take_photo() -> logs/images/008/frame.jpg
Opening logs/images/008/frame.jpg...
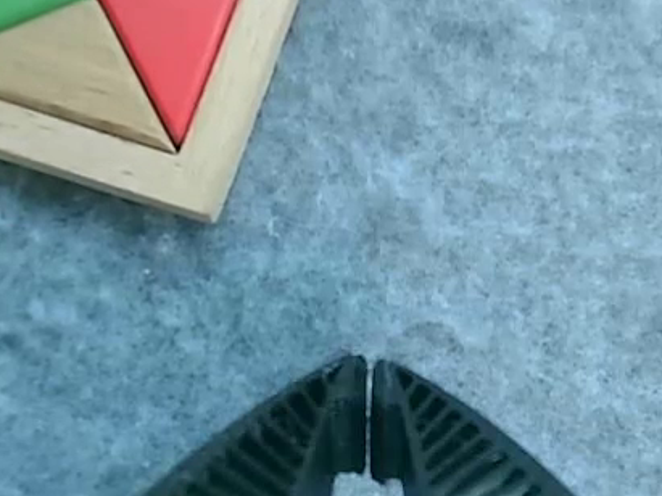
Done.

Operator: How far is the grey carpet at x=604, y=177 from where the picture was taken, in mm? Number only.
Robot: 150
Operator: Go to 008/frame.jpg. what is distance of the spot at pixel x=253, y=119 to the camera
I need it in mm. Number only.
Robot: 144
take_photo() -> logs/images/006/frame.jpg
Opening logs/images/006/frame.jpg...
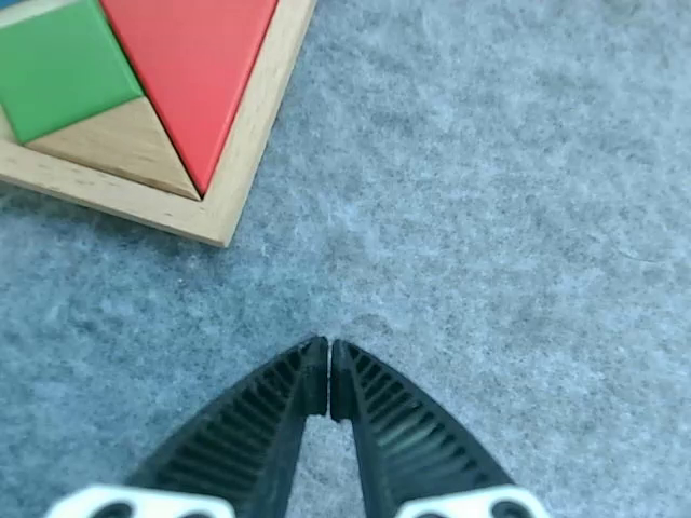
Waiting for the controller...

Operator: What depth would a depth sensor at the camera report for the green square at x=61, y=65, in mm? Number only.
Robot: 134
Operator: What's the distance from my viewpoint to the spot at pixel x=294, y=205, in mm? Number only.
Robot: 147
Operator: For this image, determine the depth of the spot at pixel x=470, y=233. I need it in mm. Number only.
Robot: 154
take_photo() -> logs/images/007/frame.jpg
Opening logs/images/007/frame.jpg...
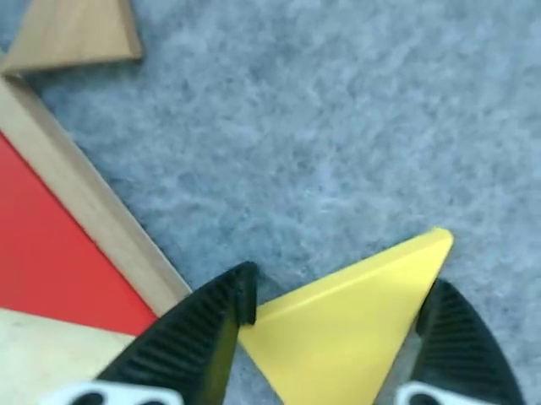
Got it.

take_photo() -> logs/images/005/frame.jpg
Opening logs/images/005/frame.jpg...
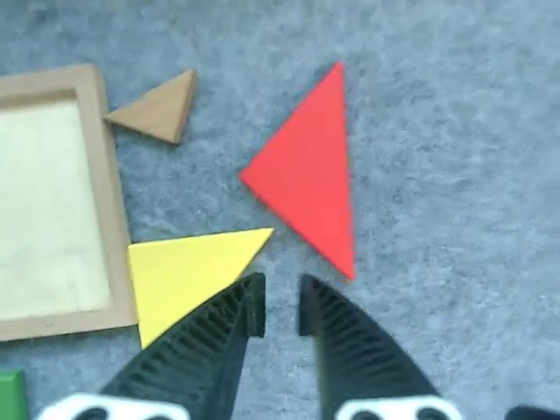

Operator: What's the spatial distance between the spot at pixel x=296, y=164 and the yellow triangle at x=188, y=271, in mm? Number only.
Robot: 68
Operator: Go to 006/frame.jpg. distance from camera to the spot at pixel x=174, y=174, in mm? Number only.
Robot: 134
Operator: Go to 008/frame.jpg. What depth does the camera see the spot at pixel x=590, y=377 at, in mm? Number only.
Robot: 142
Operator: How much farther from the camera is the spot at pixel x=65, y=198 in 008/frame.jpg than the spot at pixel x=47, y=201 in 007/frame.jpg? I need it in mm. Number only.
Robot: 42
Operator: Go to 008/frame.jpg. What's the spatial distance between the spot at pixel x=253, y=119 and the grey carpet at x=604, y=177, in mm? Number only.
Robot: 74
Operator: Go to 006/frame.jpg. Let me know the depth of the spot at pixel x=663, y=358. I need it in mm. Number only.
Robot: 154
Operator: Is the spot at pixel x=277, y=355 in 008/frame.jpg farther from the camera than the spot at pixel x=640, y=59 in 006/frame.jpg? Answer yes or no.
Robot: no
